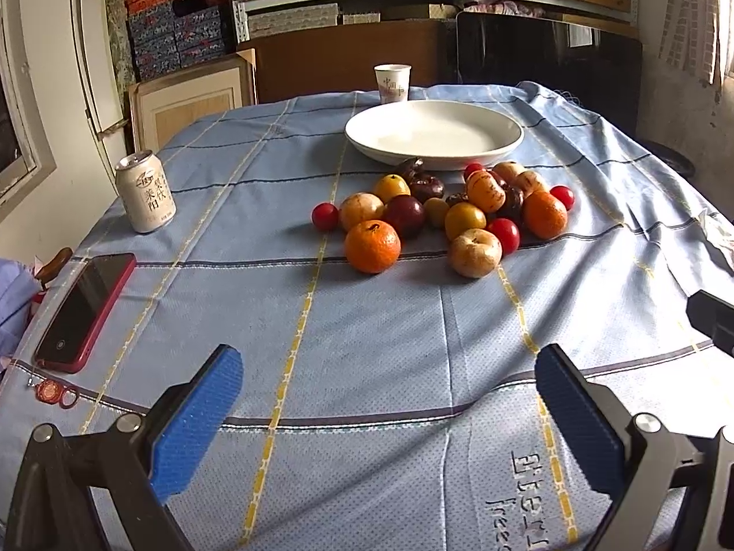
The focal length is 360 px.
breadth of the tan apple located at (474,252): 44mm.
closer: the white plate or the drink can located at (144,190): The drink can.
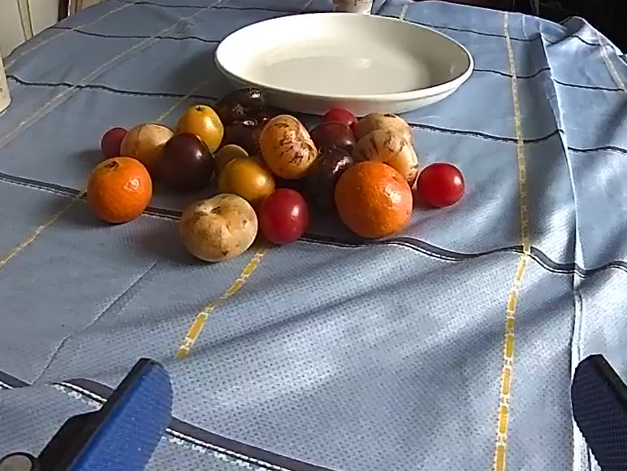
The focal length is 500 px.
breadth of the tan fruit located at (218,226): 45mm.
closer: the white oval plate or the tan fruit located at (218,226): The tan fruit.
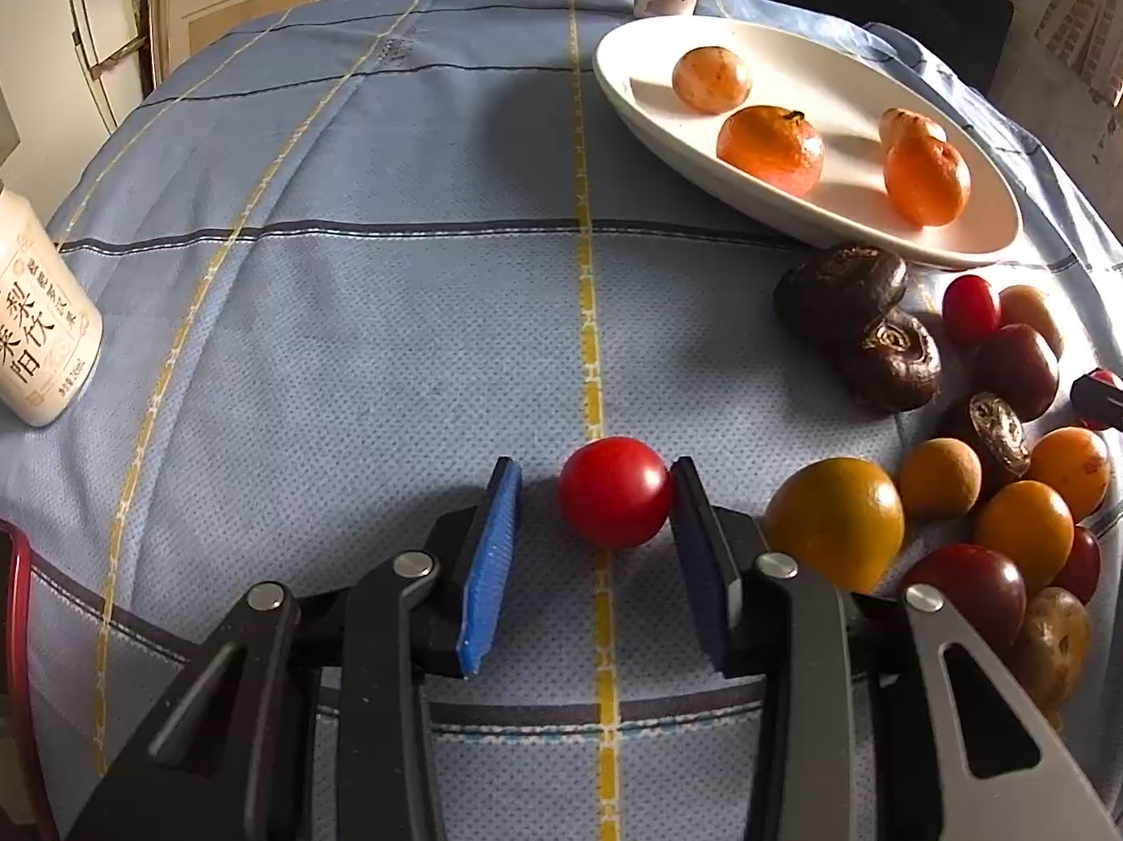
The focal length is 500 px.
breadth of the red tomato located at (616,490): 26mm.
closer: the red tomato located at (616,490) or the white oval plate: The red tomato.
